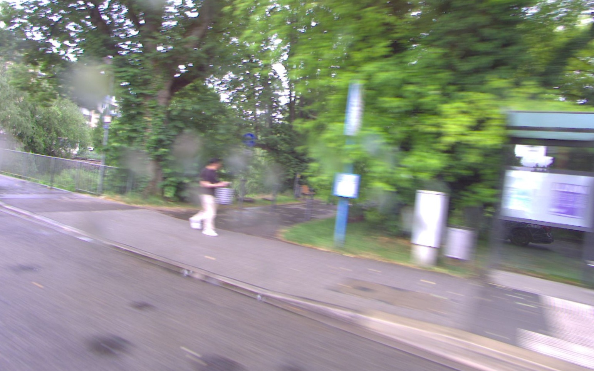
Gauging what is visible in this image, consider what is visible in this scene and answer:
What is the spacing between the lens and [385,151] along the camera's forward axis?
820cm

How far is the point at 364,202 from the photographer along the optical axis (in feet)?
30.6

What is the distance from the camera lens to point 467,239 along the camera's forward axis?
259 inches

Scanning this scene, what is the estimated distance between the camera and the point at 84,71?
15.2 m

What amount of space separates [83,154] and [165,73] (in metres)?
56.8

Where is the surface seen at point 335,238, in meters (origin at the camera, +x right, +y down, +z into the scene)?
(0.87, 1.15, 8.61)

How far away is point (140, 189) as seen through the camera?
483 inches

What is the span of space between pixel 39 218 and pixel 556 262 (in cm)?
1119

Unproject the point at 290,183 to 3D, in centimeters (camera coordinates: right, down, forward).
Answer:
(-52, -15, 3038)

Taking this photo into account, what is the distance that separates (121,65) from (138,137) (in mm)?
2300

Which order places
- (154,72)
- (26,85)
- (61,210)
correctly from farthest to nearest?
(26,85) > (154,72) > (61,210)

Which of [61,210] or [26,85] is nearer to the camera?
[61,210]

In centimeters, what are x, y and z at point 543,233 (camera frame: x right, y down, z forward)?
(643, 122, 1017)

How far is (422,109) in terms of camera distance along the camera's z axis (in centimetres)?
905

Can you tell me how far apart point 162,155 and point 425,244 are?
29.1 feet

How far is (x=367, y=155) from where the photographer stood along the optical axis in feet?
25.5

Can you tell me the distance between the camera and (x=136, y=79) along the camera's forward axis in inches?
477

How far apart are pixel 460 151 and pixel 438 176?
85 centimetres

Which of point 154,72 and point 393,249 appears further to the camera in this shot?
point 154,72

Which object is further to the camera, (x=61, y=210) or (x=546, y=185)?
(x=61, y=210)

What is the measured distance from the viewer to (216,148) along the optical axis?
13.7 metres

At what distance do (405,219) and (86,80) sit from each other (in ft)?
47.8

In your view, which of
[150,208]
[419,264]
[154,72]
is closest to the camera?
[419,264]
